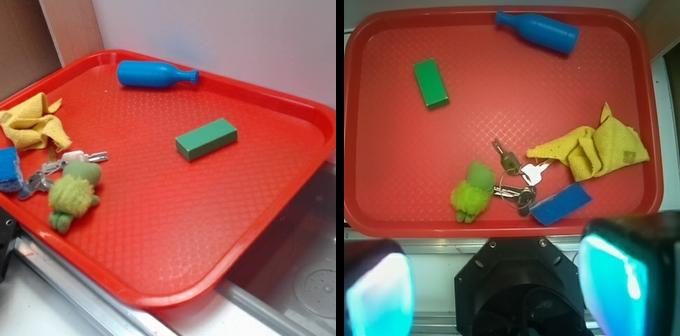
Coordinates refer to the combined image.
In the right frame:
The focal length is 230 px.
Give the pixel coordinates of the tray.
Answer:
(357, 211)

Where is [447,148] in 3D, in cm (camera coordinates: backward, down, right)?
(-30.3, -2.6, -8.5)

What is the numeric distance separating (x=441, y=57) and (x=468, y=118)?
97 millimetres

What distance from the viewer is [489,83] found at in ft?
1.036

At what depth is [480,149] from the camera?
0.306 m

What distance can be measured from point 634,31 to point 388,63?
0.352 metres

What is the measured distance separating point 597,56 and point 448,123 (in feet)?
0.758

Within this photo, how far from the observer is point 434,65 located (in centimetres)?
30.4

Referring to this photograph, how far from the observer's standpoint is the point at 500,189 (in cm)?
29.9

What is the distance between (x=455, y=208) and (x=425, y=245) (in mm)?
71

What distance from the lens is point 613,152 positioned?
0.295 m

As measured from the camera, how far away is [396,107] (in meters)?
0.304

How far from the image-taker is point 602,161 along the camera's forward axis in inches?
11.61

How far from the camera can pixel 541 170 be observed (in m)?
0.305

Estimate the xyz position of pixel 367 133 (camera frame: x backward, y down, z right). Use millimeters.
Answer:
(-299, -48, -197)
